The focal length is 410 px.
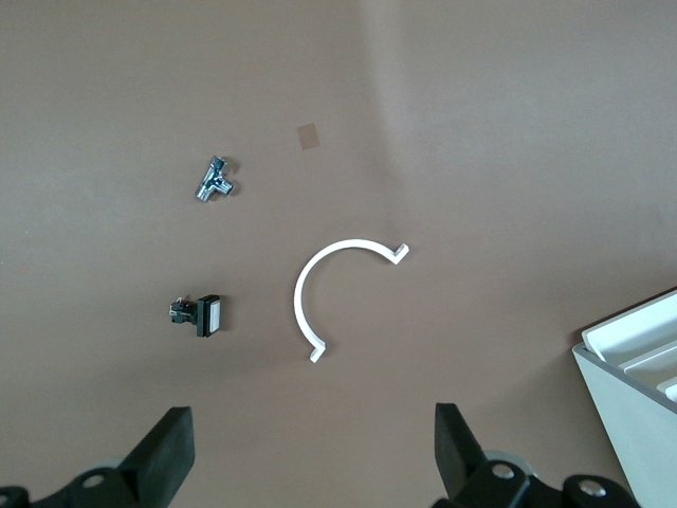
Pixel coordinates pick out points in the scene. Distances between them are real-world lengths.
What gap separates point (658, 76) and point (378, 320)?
0.481 meters

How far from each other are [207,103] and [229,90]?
1.24 inches

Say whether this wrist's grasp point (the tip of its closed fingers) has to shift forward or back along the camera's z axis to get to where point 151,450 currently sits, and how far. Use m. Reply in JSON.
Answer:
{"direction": "back", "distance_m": 0.045}

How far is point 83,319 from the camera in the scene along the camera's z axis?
557 millimetres

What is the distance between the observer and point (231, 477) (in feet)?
1.944

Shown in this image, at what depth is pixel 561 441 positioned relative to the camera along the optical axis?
1.948ft

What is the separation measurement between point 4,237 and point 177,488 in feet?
1.880

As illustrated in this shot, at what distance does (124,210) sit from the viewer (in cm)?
53.7

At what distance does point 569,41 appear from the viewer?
0.517m

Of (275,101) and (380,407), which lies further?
(380,407)

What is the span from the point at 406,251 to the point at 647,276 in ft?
1.113

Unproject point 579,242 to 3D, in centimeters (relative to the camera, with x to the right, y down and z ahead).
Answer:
(32.2, -2.1, 55.3)

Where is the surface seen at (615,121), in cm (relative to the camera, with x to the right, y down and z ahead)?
(35.7, -18.0, 53.1)

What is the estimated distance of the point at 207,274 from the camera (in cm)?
55.1

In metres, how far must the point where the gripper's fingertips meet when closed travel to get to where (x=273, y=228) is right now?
0.401

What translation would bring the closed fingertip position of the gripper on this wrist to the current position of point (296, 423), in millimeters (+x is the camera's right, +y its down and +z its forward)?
(-54, 173, 418)

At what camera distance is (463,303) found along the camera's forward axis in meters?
0.562

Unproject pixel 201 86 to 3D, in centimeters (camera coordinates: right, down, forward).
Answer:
(-17.8, -21.9, 51.7)

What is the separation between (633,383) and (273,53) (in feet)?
1.877

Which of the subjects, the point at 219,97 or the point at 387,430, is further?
the point at 387,430

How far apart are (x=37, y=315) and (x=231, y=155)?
0.347 m

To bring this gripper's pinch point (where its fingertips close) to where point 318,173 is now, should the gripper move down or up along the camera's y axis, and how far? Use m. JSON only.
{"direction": "up", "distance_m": 0.174}

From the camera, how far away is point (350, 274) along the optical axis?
0.554 meters

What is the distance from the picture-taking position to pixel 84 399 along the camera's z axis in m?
0.572

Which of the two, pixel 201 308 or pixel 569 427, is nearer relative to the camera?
pixel 201 308
